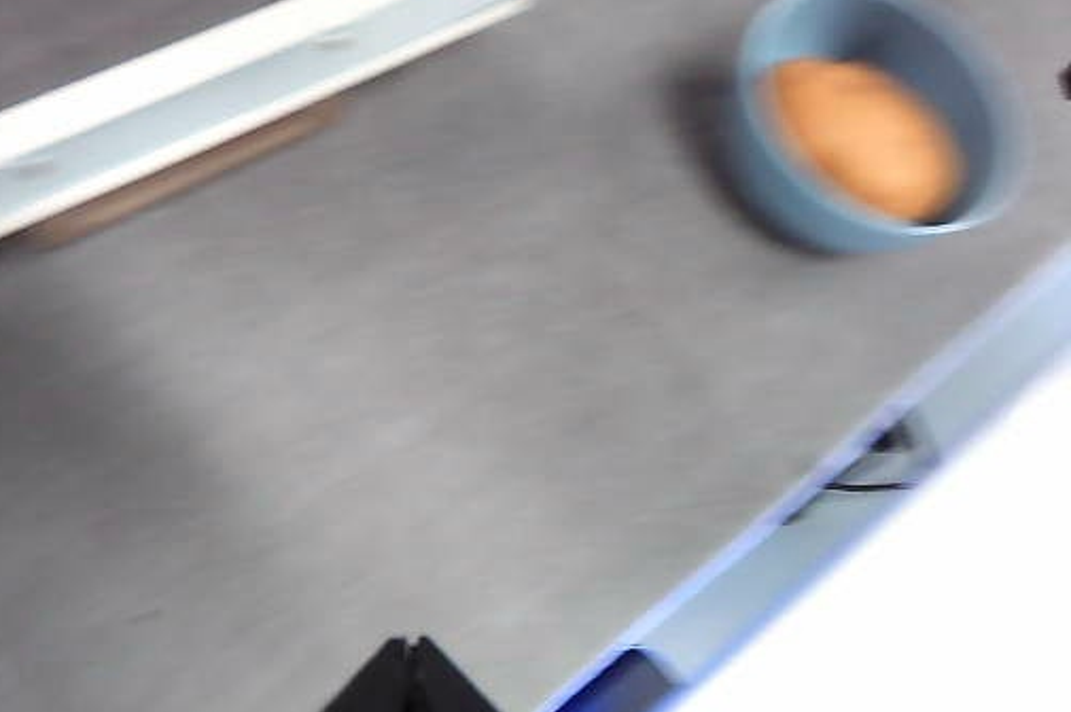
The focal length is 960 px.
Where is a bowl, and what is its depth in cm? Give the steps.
Position in the image: (885, 28)
Edges: (732, 116), (1014, 116)
Size in pixels = 1014 - 732 = 282 px
Real size ≈ 11.9 cm
Distance from the camera = focal length * real size / size in pixels = 960 * 11.9 / 282 = 40.5 cm
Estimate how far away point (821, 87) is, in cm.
41.0
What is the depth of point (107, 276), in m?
0.365
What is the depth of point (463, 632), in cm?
35.2
